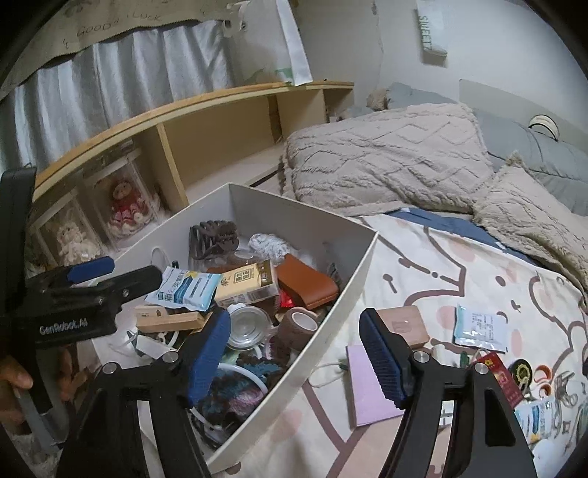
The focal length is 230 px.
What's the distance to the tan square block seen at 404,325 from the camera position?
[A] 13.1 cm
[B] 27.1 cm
B
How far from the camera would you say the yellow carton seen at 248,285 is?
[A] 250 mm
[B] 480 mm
A
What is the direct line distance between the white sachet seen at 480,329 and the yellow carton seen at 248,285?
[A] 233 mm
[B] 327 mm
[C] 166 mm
B
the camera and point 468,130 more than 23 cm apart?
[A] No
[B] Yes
B
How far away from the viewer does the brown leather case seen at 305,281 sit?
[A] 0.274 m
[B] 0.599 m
A
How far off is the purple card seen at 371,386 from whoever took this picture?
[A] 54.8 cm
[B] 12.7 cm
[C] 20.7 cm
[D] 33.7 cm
C
